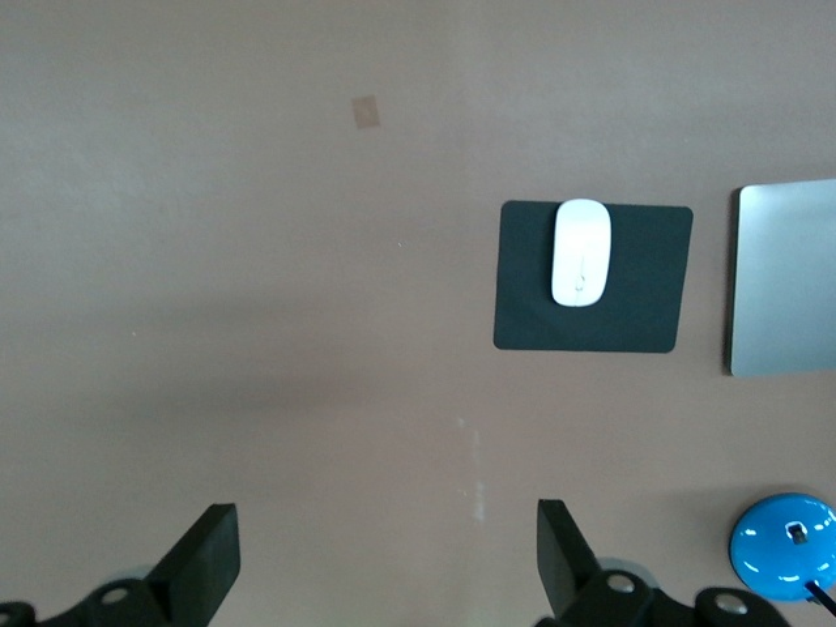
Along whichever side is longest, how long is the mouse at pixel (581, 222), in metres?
0.113 metres

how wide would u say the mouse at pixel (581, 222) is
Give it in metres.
0.058 metres

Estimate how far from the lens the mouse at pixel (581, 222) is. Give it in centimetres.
52.4 centimetres

